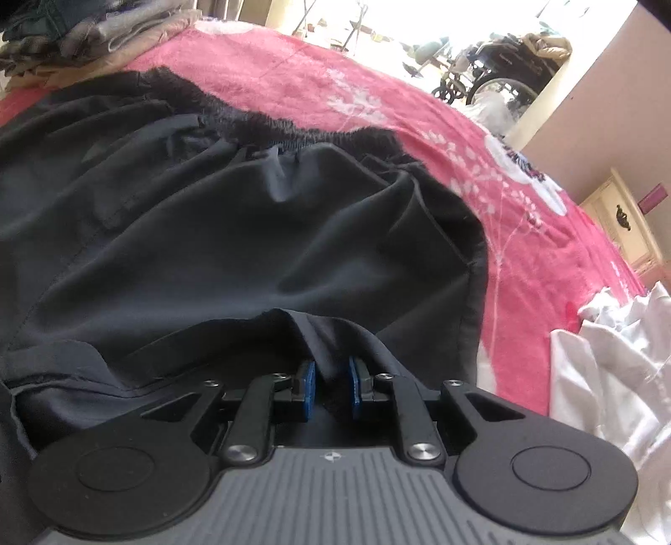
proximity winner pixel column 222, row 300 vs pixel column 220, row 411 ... pixel column 220, row 411
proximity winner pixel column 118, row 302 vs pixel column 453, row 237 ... pixel column 118, row 302
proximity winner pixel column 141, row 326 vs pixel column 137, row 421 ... pixel column 137, row 421
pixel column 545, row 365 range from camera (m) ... 0.238
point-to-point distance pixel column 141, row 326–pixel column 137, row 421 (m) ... 0.093
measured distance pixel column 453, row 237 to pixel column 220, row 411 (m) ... 0.192
